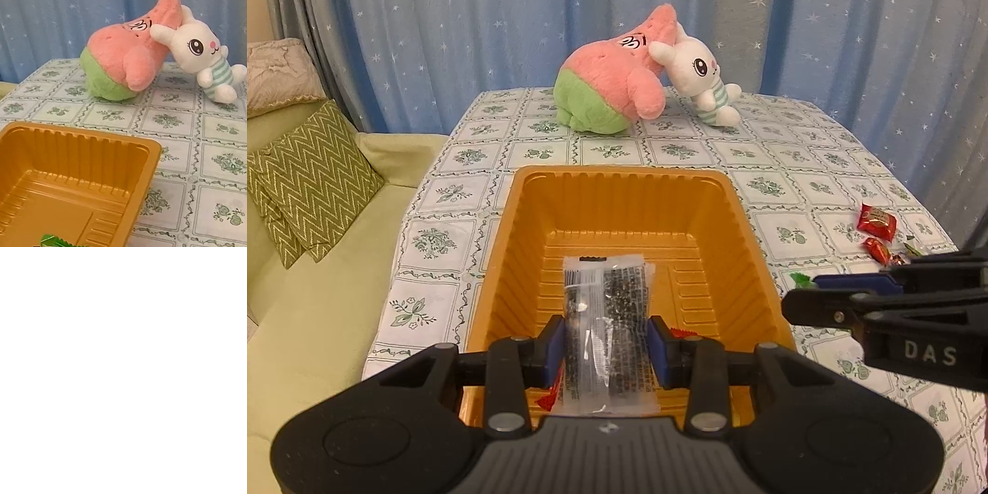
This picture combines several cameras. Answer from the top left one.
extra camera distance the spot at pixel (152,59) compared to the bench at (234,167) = 10 cm
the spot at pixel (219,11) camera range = 73 cm
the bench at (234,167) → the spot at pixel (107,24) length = 68 cm
